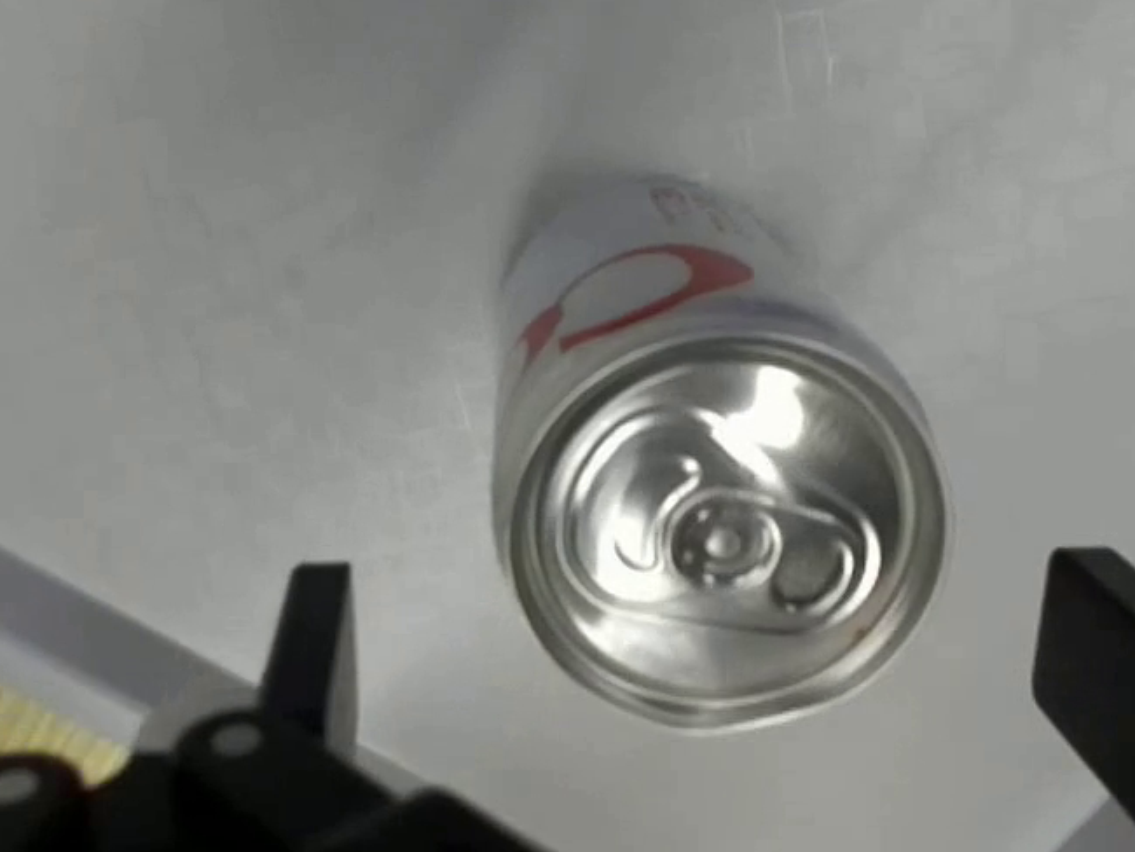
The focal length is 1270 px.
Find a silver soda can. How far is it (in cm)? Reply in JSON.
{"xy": [715, 453], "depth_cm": 15.3}
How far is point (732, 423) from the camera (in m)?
0.152
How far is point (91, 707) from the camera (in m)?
0.272
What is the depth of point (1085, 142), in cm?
23.7
